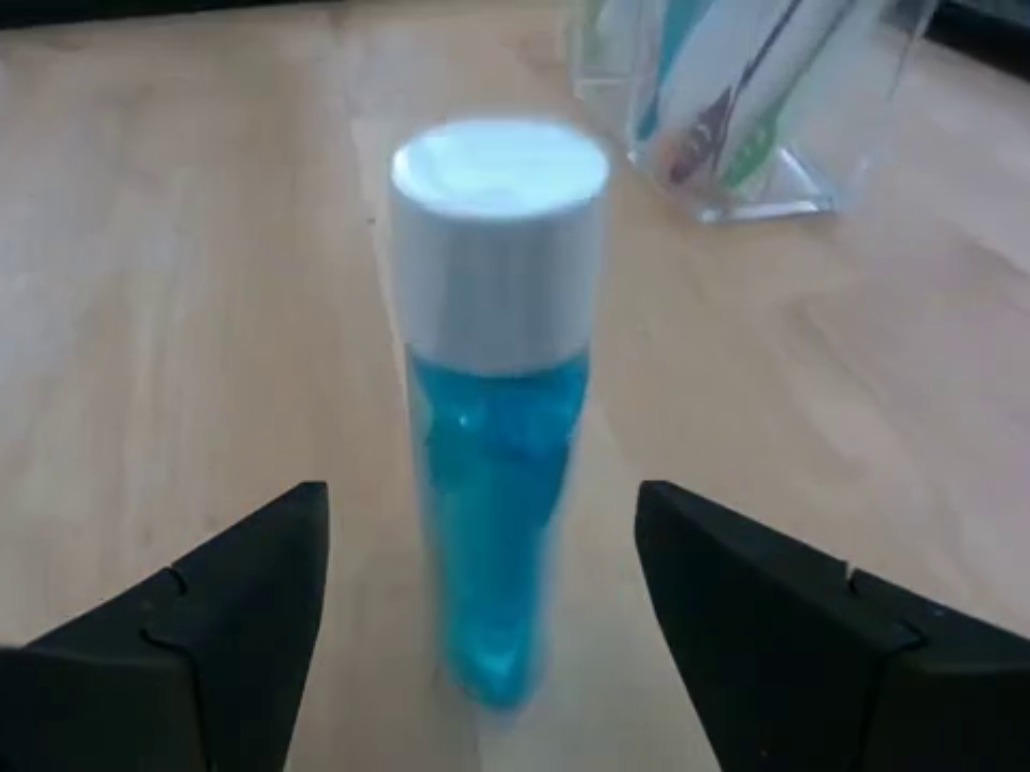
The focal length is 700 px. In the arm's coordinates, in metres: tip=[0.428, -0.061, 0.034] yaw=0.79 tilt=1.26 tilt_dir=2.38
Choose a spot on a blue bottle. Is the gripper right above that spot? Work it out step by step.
Blue bottle: at (492, 408)
Where the gripper would land: (482, 506)
Error right in the picture ≈ 0.000 m
Error up in the picture ≈ -0.014 m, ignoring height (the point only appears above the landing spot because of the viewpoint)
Picture right, in the arm's axes = (cos(yaw), sin(yaw)) = (cos(0.79), sin(0.79)) = (0.704, 0.710)
Picture up, in the arm's axes = (-sin(yaw), cos(yaw)) = (-0.710, 0.704)
Move = error right · picture right + error up · picture up = 0.000 · (0.704, 0.710) + (-0.014) · (-0.710, 0.704) = (0.010, -0.010) m
New position = tip + move = (0.428, -0.061) + (0.010, -0.010) = (0.438, -0.071) m
Distance to move = √(0.010² + (-0.010)²) = 0.014 m
Lined up (within 0.02 m)? 0.014 < 0.02, so yes
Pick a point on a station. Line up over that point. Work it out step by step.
Station: at (752, 97)
Where the gripper would land: (482, 506)
Error right in the picture ≈ 0.093 m
Error up in the picture ≈ 0.147 m
Picture right, in the arm's axes = (cos(yaw), sin(yaw)) = (cos(0.79), sin(0.79)) = (0.704, 0.710)
Picture up, in the arm's axes = (-sin(yaw), cos(yaw)) = (-0.710, 0.704)
Move = error right · picture right + error up · picture up = 0.093 · (0.704, 0.710) + 0.147 · (-0.710, 0.704) = (-0.039, 0.170) m
New position = tip + move = (0.428, -0.061) + (-0.039, 0.170) = (0.389, 0.109) m
Distance to move = √((-0.039)² + 0.170²) = 0.174 m
Lined up before the move (within 0.02 m)? 0.174 ≥ 0.02, so no
